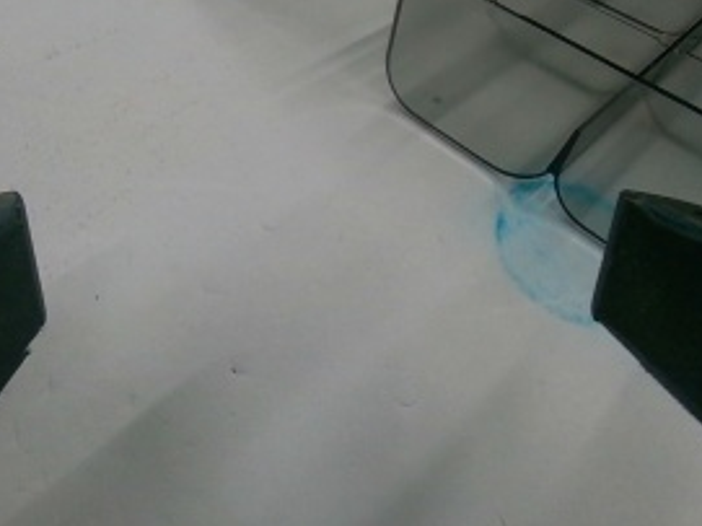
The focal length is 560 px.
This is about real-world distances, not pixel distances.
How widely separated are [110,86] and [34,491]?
119 millimetres

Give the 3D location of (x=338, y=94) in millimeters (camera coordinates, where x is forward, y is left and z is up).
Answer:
(182, 5, 55)

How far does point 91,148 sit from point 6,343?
9.5 centimetres

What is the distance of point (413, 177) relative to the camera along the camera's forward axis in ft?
0.542

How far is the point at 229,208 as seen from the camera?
0.147 metres

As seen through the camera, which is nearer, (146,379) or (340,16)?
(146,379)

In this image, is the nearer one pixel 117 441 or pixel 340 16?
pixel 117 441

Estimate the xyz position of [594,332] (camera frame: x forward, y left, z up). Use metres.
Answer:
(0.144, -0.059, -0.017)

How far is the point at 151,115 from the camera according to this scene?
0.162 m

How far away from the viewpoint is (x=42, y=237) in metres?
0.131

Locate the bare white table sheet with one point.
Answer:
[130,130]

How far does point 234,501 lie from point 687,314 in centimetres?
8.1

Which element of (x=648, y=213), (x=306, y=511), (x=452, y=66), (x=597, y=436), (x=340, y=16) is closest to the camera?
(x=648, y=213)

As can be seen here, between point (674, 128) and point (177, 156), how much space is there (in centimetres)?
13.0

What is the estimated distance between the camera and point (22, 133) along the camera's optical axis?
0.490 feet

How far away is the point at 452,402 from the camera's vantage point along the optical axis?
0.415 ft

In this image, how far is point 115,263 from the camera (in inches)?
5.16

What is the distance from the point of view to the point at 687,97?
8.31 inches
